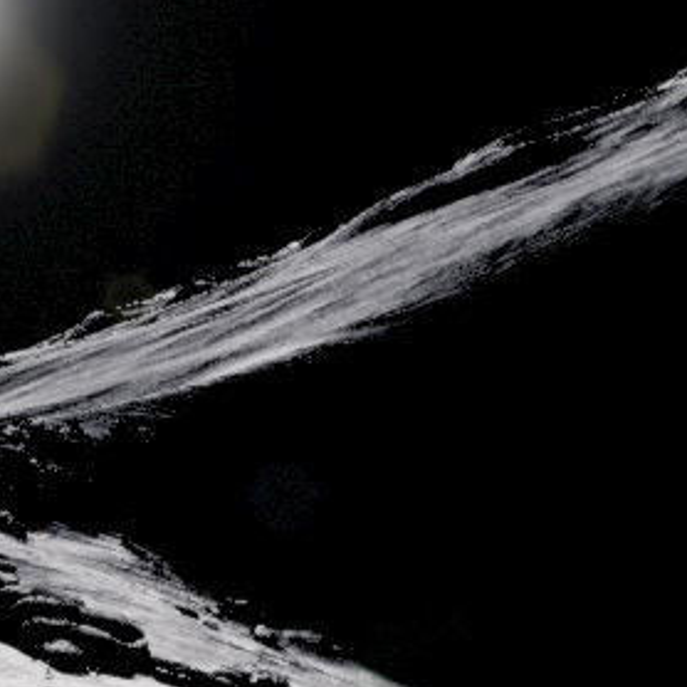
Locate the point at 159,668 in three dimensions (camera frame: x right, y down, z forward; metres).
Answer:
(-3.86, 6.80, 15.55)

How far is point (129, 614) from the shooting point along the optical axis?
18.4m

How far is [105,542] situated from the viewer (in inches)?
991

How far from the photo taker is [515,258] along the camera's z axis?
79926 millimetres

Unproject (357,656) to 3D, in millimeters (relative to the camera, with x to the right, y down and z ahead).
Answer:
(220, 9532, 23750)

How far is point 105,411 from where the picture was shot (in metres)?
45.1

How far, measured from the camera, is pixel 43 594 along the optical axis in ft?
48.8

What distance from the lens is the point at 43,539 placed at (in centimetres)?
2247

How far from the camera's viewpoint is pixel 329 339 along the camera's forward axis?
68.2 metres

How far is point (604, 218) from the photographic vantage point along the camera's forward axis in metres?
81.7

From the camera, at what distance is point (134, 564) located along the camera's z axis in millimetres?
23978

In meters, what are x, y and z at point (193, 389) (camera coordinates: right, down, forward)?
(-10.50, 3.41, 52.73)
